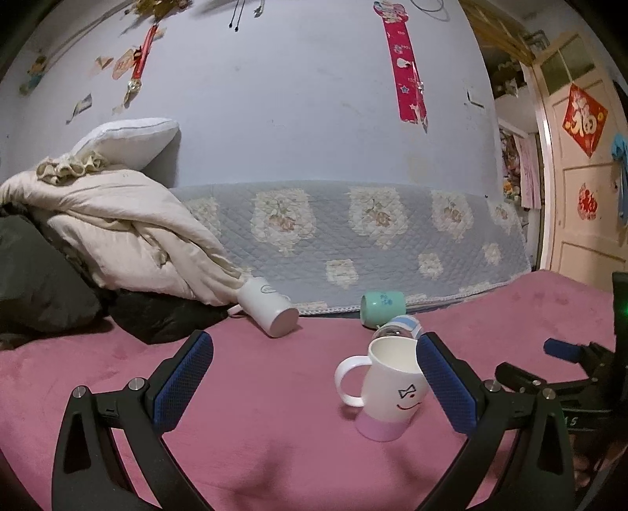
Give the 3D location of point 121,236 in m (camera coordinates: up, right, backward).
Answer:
(0.050, -0.378, -0.364)

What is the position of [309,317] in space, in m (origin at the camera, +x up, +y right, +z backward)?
(-0.142, -0.009, -0.611)

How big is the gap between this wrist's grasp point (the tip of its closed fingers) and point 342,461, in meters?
0.177

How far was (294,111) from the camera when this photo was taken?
0.736 metres

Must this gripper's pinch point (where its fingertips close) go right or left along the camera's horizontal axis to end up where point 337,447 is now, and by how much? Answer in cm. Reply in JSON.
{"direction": "right", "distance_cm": 2.7}

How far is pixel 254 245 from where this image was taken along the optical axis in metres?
0.700

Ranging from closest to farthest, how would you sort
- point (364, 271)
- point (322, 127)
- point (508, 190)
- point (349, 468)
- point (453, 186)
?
point (349, 468) → point (364, 271) → point (322, 127) → point (453, 186) → point (508, 190)

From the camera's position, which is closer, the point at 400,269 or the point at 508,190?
the point at 400,269

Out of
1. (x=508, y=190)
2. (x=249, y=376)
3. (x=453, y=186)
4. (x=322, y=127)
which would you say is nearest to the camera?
(x=249, y=376)

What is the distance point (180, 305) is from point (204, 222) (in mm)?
349

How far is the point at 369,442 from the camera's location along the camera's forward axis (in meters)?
0.207

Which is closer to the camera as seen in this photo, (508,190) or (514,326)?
(514,326)

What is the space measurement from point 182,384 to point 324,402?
252 mm

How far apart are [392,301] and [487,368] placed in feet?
0.836

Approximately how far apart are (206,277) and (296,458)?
15.54 inches

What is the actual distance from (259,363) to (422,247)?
60.5 cm

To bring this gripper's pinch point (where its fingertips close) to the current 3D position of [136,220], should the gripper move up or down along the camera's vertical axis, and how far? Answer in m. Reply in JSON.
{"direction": "up", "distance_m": 0.120}

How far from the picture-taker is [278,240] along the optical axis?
2.311 feet

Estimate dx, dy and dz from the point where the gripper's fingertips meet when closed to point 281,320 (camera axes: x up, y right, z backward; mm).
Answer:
(-74, -58, -311)

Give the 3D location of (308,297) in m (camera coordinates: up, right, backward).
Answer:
(-0.095, -0.011, -0.647)

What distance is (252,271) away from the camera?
0.688m

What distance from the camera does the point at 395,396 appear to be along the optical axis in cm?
19.0

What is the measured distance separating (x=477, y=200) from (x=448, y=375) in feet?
3.093

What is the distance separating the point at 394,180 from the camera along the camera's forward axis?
802 millimetres

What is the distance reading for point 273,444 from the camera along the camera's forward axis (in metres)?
0.201

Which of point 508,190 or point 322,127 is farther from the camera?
point 508,190

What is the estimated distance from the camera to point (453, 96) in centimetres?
73.6
